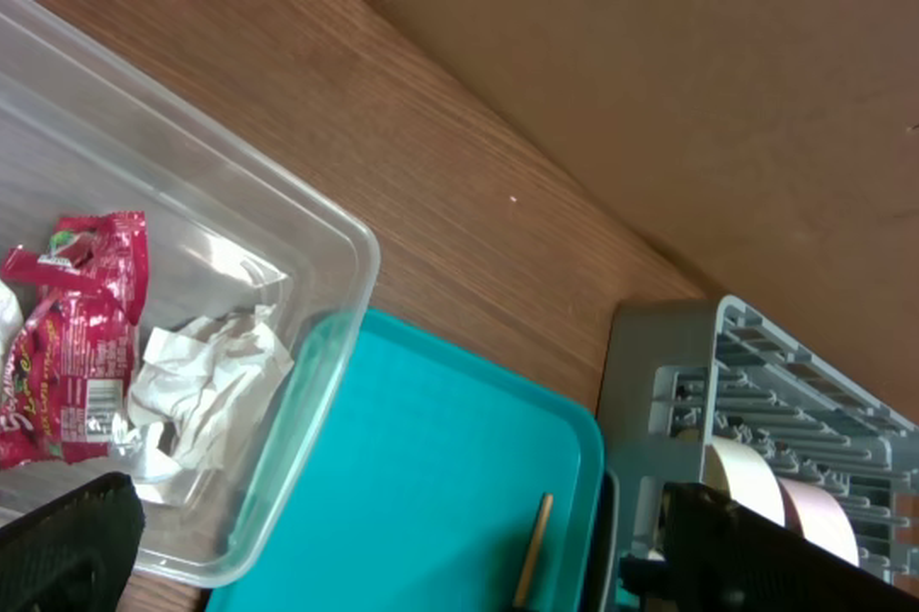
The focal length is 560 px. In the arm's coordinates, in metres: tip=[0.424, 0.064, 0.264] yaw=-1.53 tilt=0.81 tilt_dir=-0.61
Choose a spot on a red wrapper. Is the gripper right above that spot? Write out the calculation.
Red wrapper: pixel (72, 362)
Where the gripper would land: (161, 426)
Offset right in the image ≈ -0.045 m
Offset up in the image ≈ 0.034 m
Image right, in the arm's axes = (cos(yaw), sin(yaw)) = (cos(-1.53), sin(-1.53)) = (0.041, -0.999)
Image up, in the arm's axes = (-sin(yaw), cos(yaw)) = (0.999, 0.041)
Move = offset right * image right + offset up * image up = -0.045 * (0.041, -0.999) + 0.034 * (0.999, 0.041) = (0.032, 0.046) m
Target = tip + move = (0.424, 0.064) + (0.032, 0.046) = (0.456, 0.110) m
Length of the move = sqrt(0.032^2 + 0.046^2) = 0.056 m
Lined up (within 0.02 m)? 0.056 >= 0.02, so no
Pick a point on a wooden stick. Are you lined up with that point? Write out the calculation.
Wooden stick: pixel (548, 498)
Where the gripper would land: (161, 426)
Offset right in the image ≈ 0.312 m
Offset up in the image ≈ -0.069 m
Image right, in the arm's axes = (cos(yaw), sin(yaw)) = (cos(-1.53), sin(-1.53)) = (0.041, -0.999)
Image up, in the arm's axes = (-sin(yaw), cos(yaw)) = (0.999, 0.041)
Move = offset right * image right + offset up * image up = 0.312 * (0.041, -0.999) + (-0.069) * (0.999, 0.041) = (-0.056, -0.315) m
Target = tip + move = (0.424, 0.064) + (-0.056, -0.315) = (0.368, -0.251) m
Length of the move = sqrt((-0.056)^2 + (-0.315)^2) = 0.320 m
Lined up (within 0.02 m)? 0.320 >= 0.02, so no
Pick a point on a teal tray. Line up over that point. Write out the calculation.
Teal tray: pixel (455, 441)
Where the gripper would land: (161, 426)
Offset right in the image ≈ 0.216 m
Offset up in the image ≈ -0.017 m
Image right, in the arm's axes = (cos(yaw), sin(yaw)) = (cos(-1.53), sin(-1.53)) = (0.041, -0.999)
Image up, in the arm's axes = (-sin(yaw), cos(yaw)) = (0.999, 0.041)
Move = offset right * image right + offset up * image up = 0.216 * (0.041, -0.999) + (-0.017) * (0.999, 0.041) = (-0.008, -0.216) m
Target = tip + move = (0.424, 0.064) + (-0.008, -0.216) = (0.416, -0.152) m
Length of the move = sqrt((-0.008)^2 + (-0.216)^2) = 0.216 m
Lined up before the move (within 0.02 m)? 0.216 >= 0.02, so no
